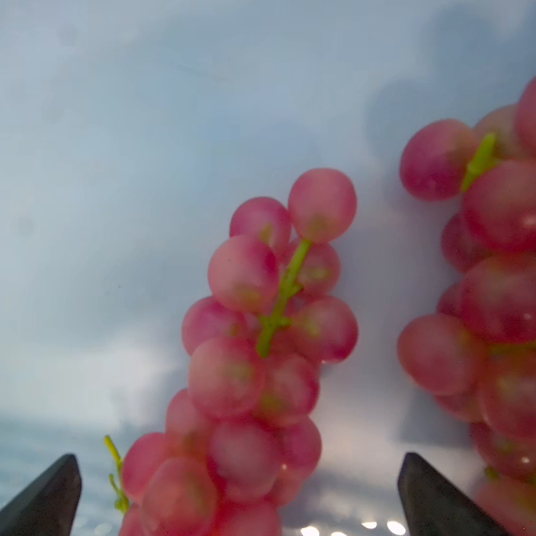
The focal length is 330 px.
By how much, and which way, is the light-blue basket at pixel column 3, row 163 off to the side of the gripper (centimetres)? Round it. Spell it out. -> left ten centimetres
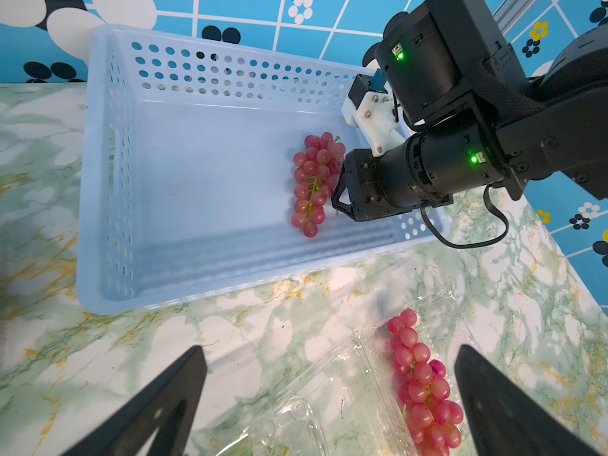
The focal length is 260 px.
By how much, and which way, is the blue basket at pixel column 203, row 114 off to the side of the gripper (centimetres)? Round it. Spell it out. -> left sixteen centimetres
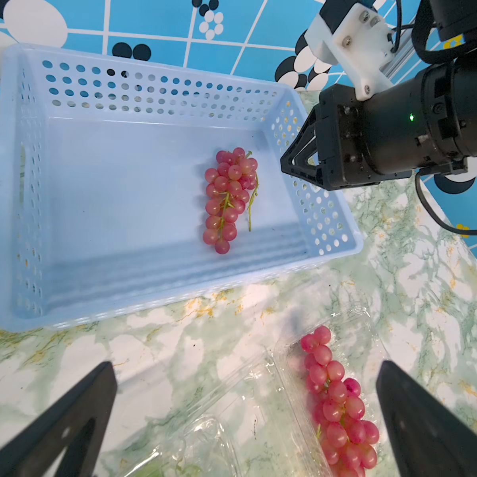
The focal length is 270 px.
By how much, and which way, is the blue basket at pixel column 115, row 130 off to the side of the gripper (centimetres)? Round it. Spell it out. -> left sixteen centimetres
